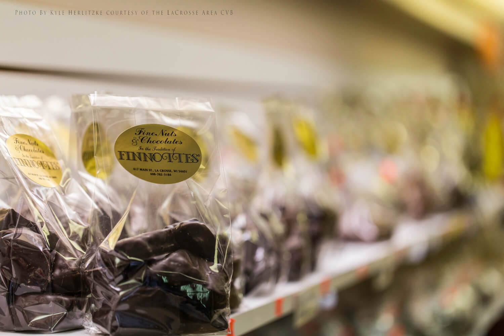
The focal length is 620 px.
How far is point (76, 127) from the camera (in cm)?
43.3
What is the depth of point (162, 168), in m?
0.372
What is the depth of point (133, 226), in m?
0.390
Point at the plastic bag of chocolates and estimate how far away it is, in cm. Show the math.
Pixel: (243, 210)
Edge pixels: (235, 112), (258, 294)
Span in the image = sqrt((258 - 235)^2 + (294 - 112)^2) = 183 px
Real span ≈ 15.1 cm
Depth = focal length * real span / span in the image = 620 * 15.1 / 183 = 51.2 cm
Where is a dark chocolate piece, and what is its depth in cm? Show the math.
Pixel: (171, 241)
Edge pixels: (114, 248), (214, 237)
Span in the image = sqrt((214 - 114)^2 + (248 - 237)^2) = 101 px
Real span ≈ 6.1 cm
Depth = focal length * real span / span in the image = 620 * 6.1 / 101 = 37.4 cm
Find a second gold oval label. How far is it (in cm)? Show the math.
Pixel: (158, 153)
Edge pixels: (115, 145), (200, 162)
Span in the image = sqrt((200 - 115)^2 + (162 - 145)^2) = 87 px
Real span ≈ 5.3 cm
Depth = focal length * real span / span in the image = 620 * 5.3 / 87 = 37.8 cm
